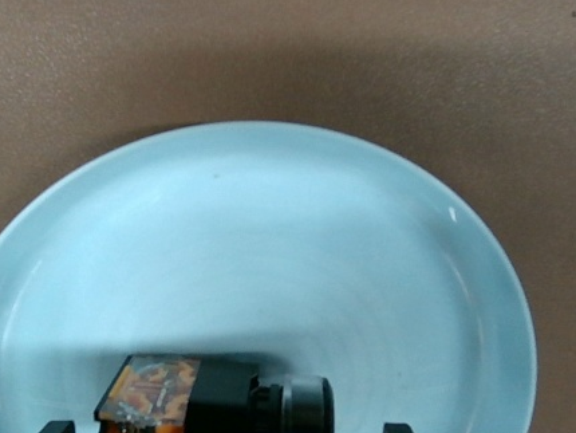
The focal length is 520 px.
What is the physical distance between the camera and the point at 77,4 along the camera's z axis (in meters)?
0.144

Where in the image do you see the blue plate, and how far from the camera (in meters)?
(231, 236), 0.161 meters

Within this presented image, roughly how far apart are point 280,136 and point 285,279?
0.048m

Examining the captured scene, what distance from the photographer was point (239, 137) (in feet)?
0.471

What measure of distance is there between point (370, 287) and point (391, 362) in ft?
0.098

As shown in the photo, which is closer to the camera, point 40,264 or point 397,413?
point 40,264

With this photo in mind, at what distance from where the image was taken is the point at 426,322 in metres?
0.175

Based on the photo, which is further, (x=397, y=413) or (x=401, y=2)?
(x=397, y=413)

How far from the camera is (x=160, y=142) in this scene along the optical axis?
13.8 cm

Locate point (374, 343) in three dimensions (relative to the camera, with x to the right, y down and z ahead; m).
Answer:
(0.029, 0.044, 0.176)

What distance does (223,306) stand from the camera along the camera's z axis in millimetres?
167

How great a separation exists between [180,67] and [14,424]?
0.127 metres

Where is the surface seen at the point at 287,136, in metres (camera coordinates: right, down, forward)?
(0.000, -0.022, 0.144)

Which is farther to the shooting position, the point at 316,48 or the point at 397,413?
the point at 397,413

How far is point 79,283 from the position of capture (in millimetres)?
158

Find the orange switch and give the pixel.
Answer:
[210, 426]

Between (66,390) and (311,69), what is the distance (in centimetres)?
13.0

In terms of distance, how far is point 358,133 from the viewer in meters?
0.164

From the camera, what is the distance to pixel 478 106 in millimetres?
167
